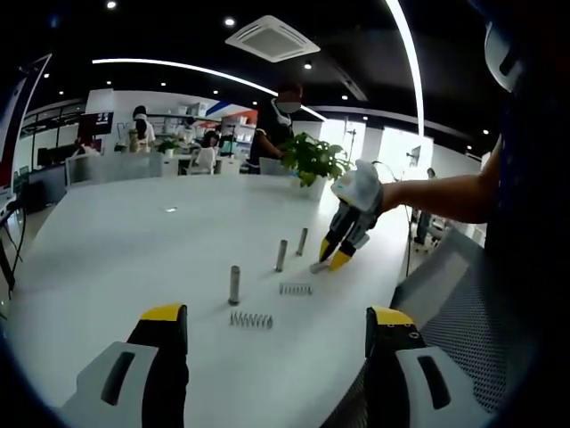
the spot at (x=155, y=92) camera distance:
312 cm
the spot at (x=189, y=120) camera distance:
398 cm
the spot at (x=257, y=73) camera distance:
333 cm
the spot at (x=314, y=363) camera distance:
16 cm
the spot at (x=309, y=381) camera distance:
14 cm
